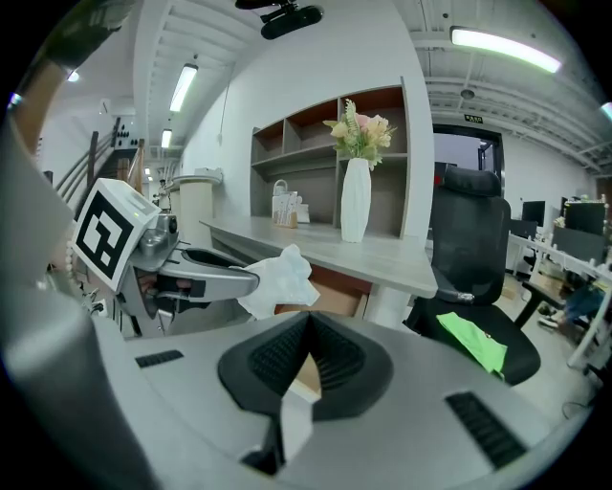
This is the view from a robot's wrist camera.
> What depth would a depth sensor at the camera report for the point at 224,132?
(A) 13 in
(B) 102 in
(C) 25 in
(D) 51 in
D
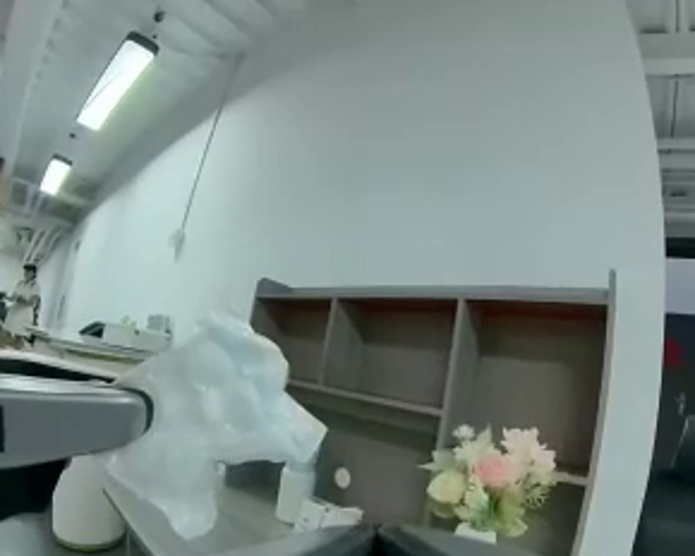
> What depth would a depth sensor at the camera report for the point at 109,188?
(A) 1493 in
(B) 696 in
(C) 151 in
(D) 324 in
C
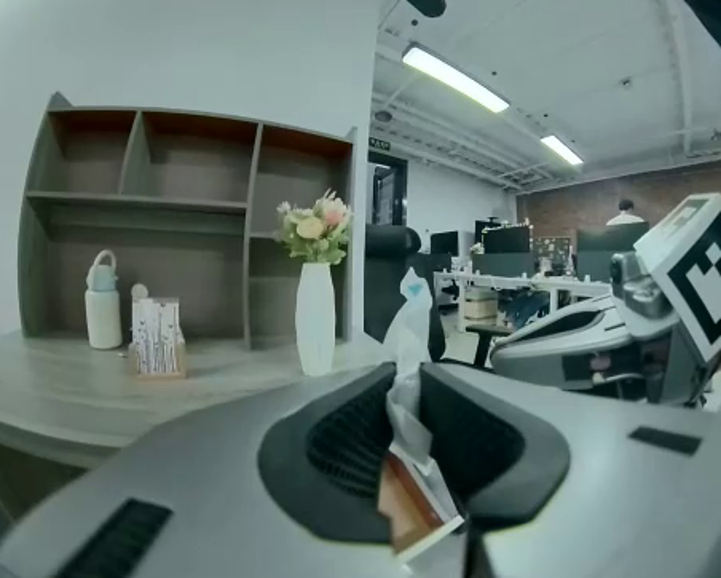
> What depth would a depth sensor at the camera report for the point at 396,277?
(A) 45 in
(B) 31 in
A
